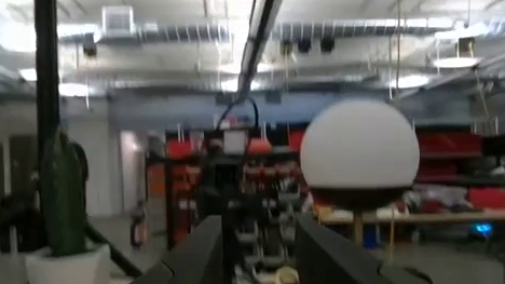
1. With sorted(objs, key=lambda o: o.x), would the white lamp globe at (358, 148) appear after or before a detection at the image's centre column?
After
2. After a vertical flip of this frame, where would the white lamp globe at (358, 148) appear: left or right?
Right
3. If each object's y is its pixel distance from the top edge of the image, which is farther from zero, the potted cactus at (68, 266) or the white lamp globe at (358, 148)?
The potted cactus
